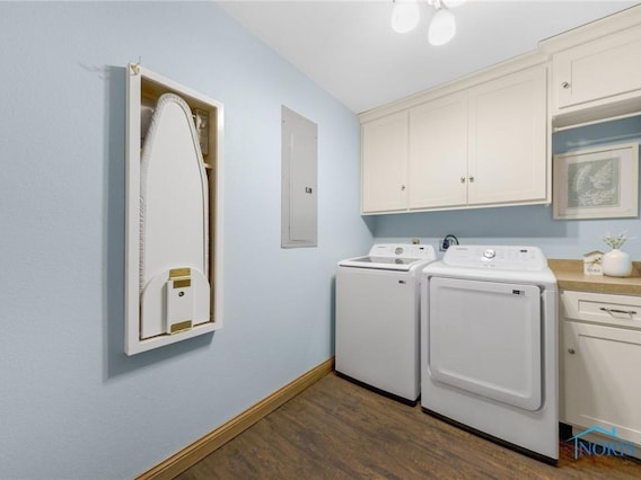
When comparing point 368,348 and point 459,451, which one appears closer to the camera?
point 459,451

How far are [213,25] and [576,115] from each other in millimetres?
2308

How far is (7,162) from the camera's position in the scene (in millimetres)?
895

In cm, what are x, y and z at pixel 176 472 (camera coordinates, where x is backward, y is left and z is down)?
(-128, 69, 113)

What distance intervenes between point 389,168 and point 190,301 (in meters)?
2.00

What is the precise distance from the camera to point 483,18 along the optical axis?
142 centimetres

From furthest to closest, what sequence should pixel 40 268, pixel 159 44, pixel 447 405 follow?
pixel 447 405 > pixel 159 44 > pixel 40 268

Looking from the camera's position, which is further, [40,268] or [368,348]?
[368,348]

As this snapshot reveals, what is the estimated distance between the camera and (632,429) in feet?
4.04

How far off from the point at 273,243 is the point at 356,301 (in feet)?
2.69

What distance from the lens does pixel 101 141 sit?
1072 millimetres

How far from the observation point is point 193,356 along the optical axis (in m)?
1.36

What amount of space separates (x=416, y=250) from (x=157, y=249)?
1985 millimetres

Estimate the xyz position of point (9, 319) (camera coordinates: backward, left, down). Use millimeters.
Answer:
(-899, 1021, 262)

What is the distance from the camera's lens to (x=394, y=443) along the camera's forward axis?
1448 millimetres

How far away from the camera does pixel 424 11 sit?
1.40m

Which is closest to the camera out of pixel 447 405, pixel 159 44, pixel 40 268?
pixel 40 268

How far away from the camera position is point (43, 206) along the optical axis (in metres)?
0.96

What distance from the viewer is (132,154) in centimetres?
110

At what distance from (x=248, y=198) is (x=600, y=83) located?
2.25m

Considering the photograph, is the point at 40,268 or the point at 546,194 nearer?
the point at 40,268

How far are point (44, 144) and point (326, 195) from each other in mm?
1649

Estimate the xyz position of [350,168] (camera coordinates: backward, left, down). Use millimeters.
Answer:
(-2523, -304, -709)
